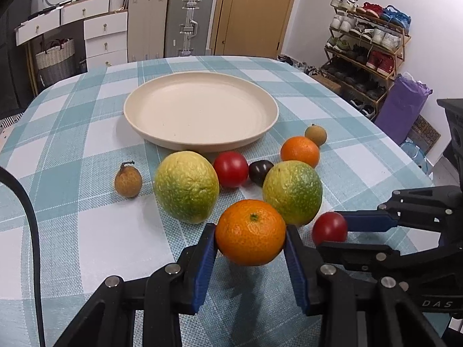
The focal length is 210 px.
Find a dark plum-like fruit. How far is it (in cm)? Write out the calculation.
Location: (258, 173)
Opposite edges: (252, 181), (264, 159)
Size in pixels = sqrt((264 - 252)**2 + (181 - 159)**2) = 25 px
Actual size ~ 2.8 cm
Distance = focal length * actual size / size in pixels = 210 * 2.8 / 25 = 23.5 cm
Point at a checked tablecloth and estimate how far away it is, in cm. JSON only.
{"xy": [87, 234], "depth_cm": 15.3}
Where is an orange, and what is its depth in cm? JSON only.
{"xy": [251, 232], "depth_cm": 10.5}
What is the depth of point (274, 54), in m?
2.626
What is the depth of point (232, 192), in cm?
23.0
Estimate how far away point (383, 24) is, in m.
1.229
